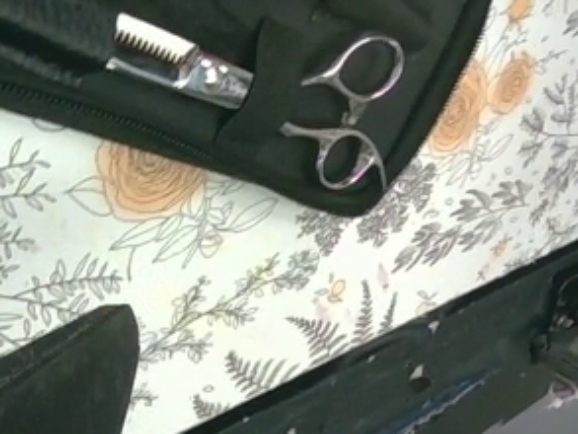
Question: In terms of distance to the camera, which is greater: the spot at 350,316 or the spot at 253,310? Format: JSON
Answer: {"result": "spot at 350,316"}

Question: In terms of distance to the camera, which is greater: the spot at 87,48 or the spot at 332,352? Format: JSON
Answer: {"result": "spot at 332,352"}

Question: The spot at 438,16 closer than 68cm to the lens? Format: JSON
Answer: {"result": true}

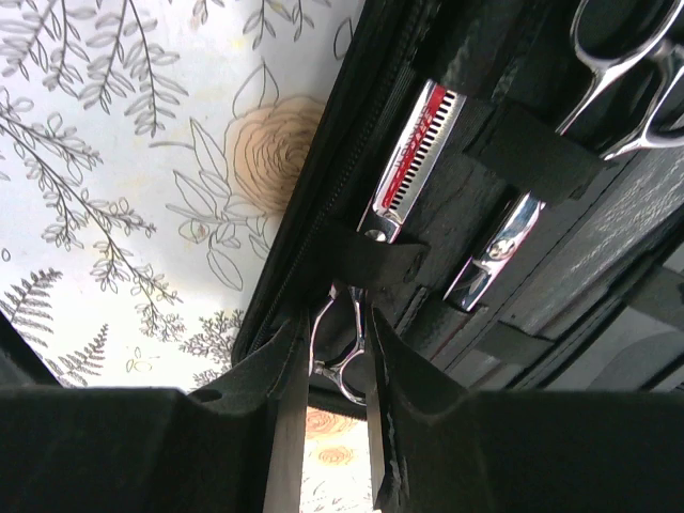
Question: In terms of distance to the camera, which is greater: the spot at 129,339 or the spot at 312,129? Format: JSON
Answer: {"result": "spot at 129,339"}

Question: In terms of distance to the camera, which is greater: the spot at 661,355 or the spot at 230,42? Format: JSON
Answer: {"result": "spot at 661,355"}

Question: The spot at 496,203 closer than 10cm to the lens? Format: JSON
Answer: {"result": false}

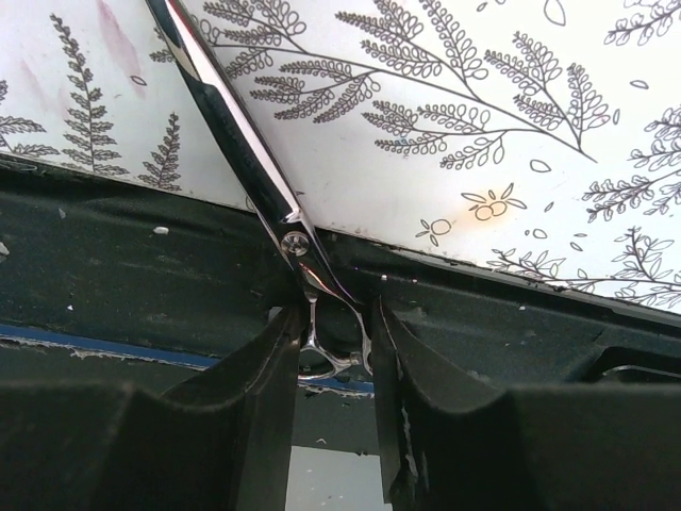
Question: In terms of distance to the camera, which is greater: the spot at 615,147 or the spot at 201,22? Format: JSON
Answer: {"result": "spot at 615,147"}

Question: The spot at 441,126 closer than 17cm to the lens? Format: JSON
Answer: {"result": true}

